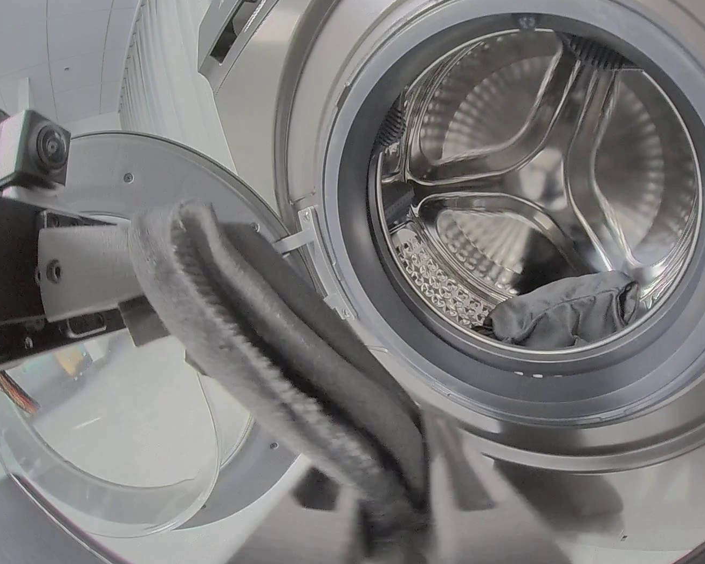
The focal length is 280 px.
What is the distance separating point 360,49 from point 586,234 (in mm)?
390

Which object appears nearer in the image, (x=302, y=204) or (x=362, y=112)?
(x=362, y=112)

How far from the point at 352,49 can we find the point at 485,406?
12.69 inches

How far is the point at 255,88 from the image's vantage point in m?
0.242

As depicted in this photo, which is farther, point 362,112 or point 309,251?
point 309,251

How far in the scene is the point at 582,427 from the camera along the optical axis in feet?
0.571

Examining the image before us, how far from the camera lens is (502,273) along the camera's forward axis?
0.475 metres

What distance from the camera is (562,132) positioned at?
0.286 m

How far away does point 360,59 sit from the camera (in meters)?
0.169

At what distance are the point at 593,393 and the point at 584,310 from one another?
0.450 ft

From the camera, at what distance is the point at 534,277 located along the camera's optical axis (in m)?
0.433

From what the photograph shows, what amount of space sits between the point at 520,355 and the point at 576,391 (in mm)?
80

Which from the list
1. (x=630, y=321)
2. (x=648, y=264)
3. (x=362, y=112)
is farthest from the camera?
(x=648, y=264)

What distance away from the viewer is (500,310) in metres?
0.381

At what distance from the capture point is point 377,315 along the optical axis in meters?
0.278

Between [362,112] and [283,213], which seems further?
[283,213]

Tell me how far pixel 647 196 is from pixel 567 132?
15.1 cm

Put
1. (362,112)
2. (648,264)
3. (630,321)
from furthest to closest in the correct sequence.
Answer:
1. (648,264)
2. (630,321)
3. (362,112)

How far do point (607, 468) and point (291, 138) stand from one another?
1.409 ft

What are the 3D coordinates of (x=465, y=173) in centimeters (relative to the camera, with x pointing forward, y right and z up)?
(42.2, 18.7, 18.0)

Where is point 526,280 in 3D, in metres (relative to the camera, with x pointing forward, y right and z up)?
(0.448, 0.311, -0.002)

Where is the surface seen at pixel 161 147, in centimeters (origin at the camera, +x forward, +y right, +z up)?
(21.9, -18.1, 11.9)

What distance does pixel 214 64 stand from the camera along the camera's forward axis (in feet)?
0.881
